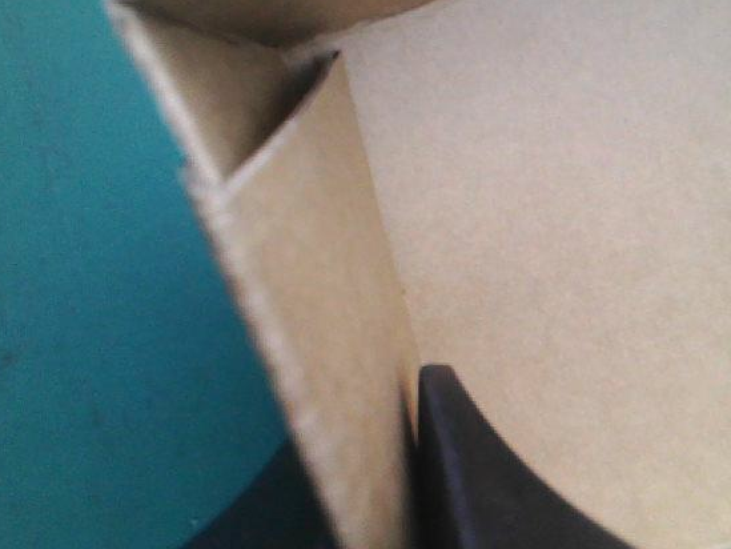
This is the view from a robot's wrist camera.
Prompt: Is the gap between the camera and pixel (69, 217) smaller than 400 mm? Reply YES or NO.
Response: YES

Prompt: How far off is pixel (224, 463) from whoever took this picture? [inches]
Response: 8.5 in

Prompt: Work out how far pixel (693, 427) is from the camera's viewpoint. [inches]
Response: 8.1 in

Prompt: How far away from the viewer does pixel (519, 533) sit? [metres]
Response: 0.068 m

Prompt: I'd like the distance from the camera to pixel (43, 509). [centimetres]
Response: 22.5 cm

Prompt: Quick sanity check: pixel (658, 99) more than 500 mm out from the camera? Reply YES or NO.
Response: NO

